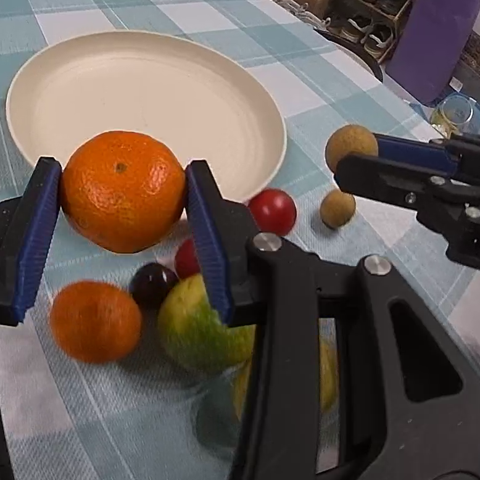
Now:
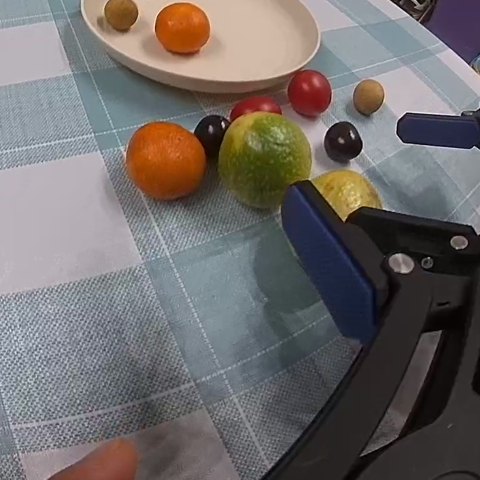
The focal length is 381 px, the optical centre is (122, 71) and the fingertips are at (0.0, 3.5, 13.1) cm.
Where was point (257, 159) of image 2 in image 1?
[199, 344]
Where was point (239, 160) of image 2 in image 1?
[179, 340]
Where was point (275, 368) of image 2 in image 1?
out of view
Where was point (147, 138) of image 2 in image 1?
[74, 305]
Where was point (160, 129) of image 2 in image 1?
[90, 293]
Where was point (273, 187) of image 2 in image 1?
[218, 363]
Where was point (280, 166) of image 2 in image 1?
[225, 349]
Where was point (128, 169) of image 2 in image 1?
[54, 334]
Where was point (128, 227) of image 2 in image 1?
[56, 387]
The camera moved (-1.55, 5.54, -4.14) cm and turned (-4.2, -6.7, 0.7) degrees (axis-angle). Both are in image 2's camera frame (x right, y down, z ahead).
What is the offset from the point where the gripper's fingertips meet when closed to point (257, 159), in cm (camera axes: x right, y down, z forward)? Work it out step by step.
In image 1: (199, 344)
Lens distortion: too large to triangulate
Depth by eye ≈ 16.0 cm
Right of the camera ≈ 6.1 cm
Down from the camera ≈ 4.0 cm
Offset = (right, down, depth) - fingertips = (6.1, 4.0, 16.0) - (0.0, 3.5, 13.1) = (6.1, 0.5, 2.9) cm
If I closed now, would that point be between the fingertips? no
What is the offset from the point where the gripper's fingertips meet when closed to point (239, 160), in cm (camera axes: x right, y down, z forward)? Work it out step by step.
In image 1: (179, 340)
Lens distortion: too large to triangulate
Depth by eye ≈ 16.5 cm
Right of the camera ≈ 5.3 cm
Down from the camera ≈ 4.1 cm
Offset = (right, down, depth) - fingertips = (5.3, 4.1, 16.5) - (0.0, 3.5, 13.1) = (5.3, 0.6, 3.4) cm
If I closed now, would that point be between the fingertips? no
